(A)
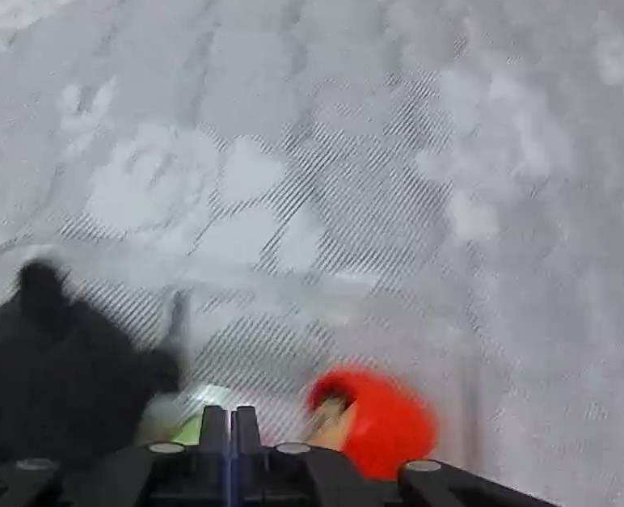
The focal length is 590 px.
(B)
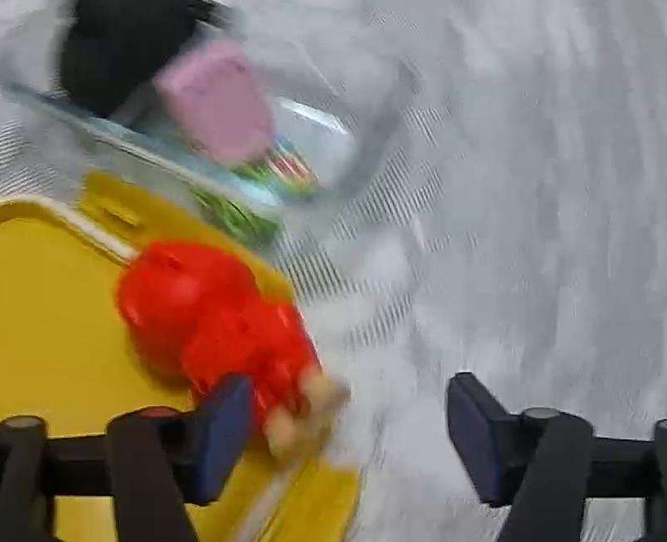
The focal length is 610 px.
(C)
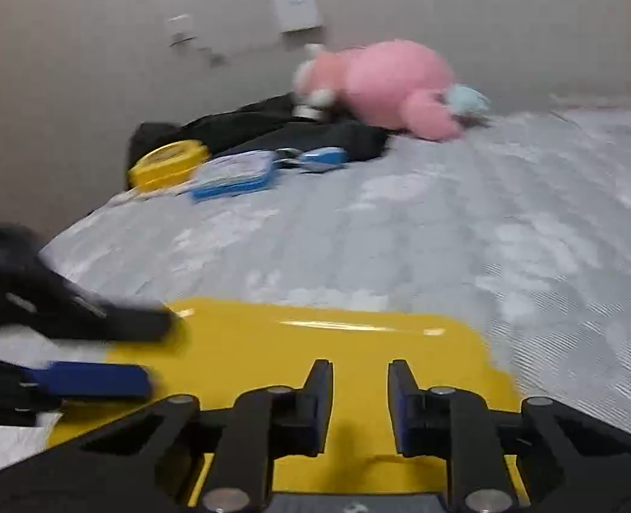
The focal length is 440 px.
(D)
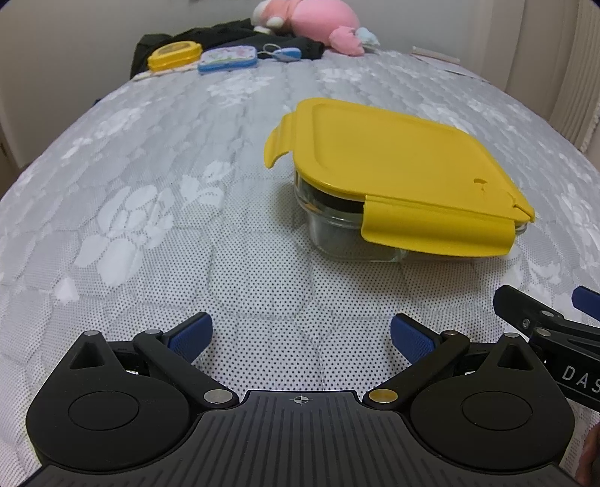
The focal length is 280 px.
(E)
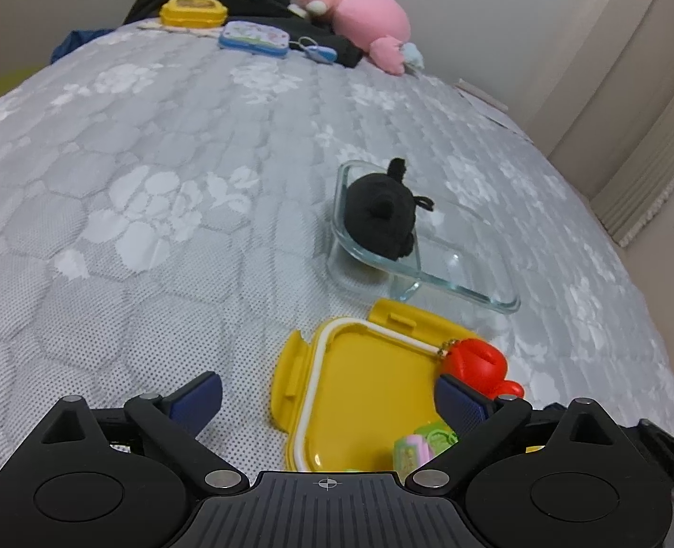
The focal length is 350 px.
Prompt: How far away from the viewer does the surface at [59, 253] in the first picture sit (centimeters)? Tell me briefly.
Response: About 27.1 centimetres from the camera.

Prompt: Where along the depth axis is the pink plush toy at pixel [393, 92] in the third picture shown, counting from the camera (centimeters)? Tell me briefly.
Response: Maybe 92.5 centimetres.

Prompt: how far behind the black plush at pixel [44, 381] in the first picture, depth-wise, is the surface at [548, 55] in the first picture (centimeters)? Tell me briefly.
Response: 34.0 centimetres.

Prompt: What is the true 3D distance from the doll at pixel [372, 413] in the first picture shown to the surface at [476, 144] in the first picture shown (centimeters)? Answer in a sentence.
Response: My estimate is 24.1 centimetres.

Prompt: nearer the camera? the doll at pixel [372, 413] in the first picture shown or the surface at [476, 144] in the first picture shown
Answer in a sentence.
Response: That would be the doll at pixel [372, 413] in the first picture shown.

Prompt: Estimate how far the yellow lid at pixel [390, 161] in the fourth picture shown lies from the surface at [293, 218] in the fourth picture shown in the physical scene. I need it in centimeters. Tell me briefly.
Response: Somewhere around 9.4 centimetres.

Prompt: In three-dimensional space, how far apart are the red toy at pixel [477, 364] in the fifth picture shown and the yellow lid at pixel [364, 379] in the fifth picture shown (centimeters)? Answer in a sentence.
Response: That's roughly 8.3 centimetres.

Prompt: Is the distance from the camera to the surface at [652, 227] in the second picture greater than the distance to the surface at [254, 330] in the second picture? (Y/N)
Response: Y

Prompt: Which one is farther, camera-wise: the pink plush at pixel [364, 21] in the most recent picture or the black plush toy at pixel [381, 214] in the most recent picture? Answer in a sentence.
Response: That would be the pink plush.

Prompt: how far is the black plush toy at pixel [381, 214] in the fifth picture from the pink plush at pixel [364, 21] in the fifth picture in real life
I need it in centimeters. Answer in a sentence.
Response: My estimate is 89.7 centimetres.

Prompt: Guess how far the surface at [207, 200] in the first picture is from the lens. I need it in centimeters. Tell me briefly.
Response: Maybe 31.1 centimetres.

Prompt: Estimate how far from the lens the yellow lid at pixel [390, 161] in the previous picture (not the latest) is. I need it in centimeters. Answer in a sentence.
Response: I'd estimate 17.8 centimetres.

